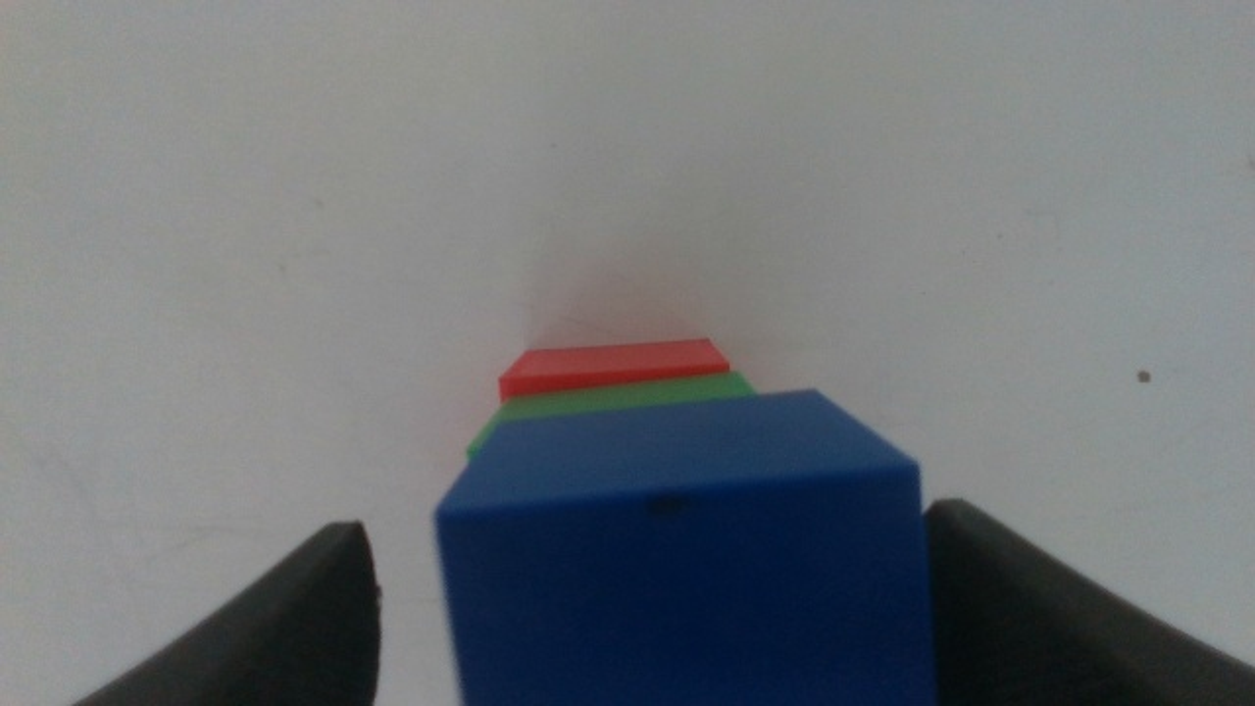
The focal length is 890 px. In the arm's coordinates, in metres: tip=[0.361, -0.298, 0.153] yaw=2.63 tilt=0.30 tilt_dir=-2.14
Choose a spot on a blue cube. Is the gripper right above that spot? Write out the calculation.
Blue cube: pixel (687, 555)
Where the gripper would land: (665, 571)
Offset right in the image ≈ 0.002 m
Offset up in the image ≈ 0.006 m
Image right, in the arm's axes = (cos(yaw), sin(yaw)) = (cos(2.63), sin(2.63)) = (-0.872, 0.490)
Image up, in the arm's axes = (-sin(yaw), cos(yaw)) = (-0.490, -0.872)
Move = offset right × image right + offset up × image up = 0.002 × (-0.872, 0.490) + 0.006 × (-0.490, -0.872) = (-0.005, -0.004) m
Target = tip + move = (0.361, -0.298) + (-0.005, -0.004) = (0.356, -0.302) m
Distance to move = √((-0.005)² + (-0.004)²) = 0.006 m
Lined up (within 0.02 m)? 0.006 < 0.02, so yes
